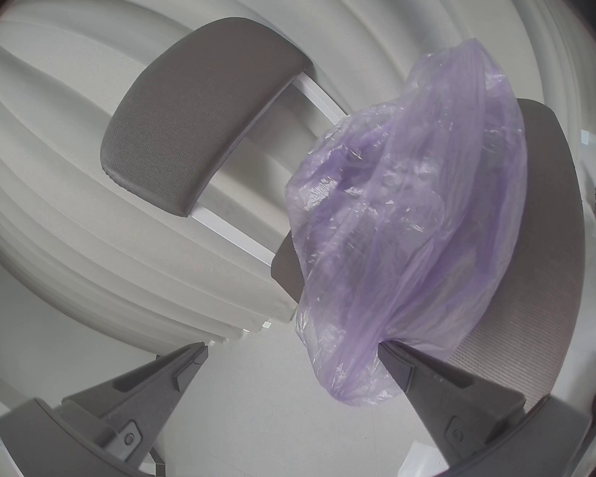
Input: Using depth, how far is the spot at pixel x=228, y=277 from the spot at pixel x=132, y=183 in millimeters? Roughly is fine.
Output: I get 443 millimeters.
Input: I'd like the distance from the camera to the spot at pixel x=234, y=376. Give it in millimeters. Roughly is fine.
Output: Estimated at 810 millimeters.
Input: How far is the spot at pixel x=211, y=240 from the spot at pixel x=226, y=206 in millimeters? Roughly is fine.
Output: Best guess: 95 millimeters.
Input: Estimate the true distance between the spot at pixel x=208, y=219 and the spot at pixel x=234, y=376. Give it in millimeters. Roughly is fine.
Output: Close to 948 millimeters.
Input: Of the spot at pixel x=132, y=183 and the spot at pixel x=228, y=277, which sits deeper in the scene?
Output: The spot at pixel x=228, y=277 sits farther back.
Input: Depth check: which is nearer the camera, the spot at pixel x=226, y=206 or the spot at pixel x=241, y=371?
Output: The spot at pixel x=226, y=206 is closer to the camera.
